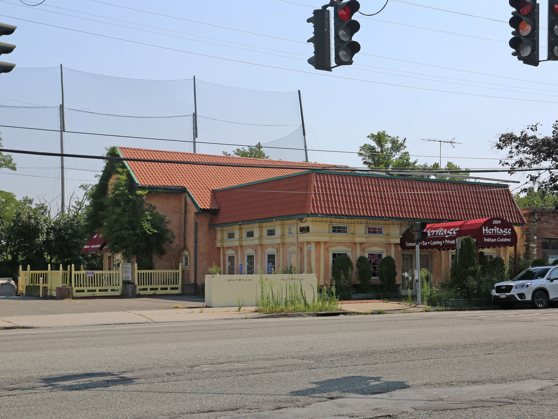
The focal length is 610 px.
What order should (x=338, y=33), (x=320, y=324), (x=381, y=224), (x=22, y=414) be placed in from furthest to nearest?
(x=381, y=224)
(x=320, y=324)
(x=338, y=33)
(x=22, y=414)

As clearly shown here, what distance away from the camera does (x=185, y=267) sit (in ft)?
119

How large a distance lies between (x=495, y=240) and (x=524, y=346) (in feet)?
52.1

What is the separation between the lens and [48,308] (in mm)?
23754

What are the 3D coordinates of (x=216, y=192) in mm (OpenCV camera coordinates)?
(-3833, -1060, 37213)

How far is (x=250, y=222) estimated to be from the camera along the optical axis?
32.4 metres

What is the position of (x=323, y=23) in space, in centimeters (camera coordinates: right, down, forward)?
(78, -322, 1049)

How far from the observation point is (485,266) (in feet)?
91.6

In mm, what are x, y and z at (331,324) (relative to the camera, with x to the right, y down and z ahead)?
(1432, 3166, 16677)

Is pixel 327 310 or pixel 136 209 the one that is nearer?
pixel 327 310

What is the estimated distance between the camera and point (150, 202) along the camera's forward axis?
3651 cm

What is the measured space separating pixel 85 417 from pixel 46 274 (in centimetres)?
2972

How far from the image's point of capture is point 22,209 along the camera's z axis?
1912 inches

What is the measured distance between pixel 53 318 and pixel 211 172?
21393mm

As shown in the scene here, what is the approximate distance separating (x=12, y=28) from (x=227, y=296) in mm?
14312

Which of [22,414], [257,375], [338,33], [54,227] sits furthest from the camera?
[54,227]

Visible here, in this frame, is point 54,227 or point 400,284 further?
point 54,227

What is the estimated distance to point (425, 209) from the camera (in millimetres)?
31302

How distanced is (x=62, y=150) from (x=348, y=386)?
49.2 m

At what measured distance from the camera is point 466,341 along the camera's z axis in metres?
12.4

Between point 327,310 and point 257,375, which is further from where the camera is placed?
point 327,310

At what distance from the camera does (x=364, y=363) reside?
32.2 feet

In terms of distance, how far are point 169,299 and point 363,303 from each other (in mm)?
9916
